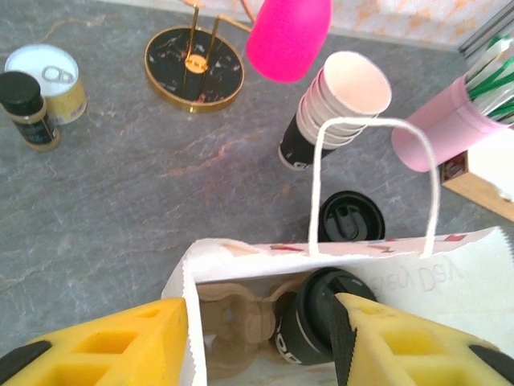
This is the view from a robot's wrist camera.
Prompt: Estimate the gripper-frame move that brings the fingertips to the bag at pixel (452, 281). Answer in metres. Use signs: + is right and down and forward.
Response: 0.152, 0.095, 0.123

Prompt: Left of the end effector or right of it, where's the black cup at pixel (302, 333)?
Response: right

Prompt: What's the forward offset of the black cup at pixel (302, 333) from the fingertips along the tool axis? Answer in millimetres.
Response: 137

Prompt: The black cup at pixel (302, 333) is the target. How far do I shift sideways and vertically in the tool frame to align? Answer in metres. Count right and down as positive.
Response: 0.042, 0.170

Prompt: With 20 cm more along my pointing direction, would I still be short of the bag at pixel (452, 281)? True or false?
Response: false

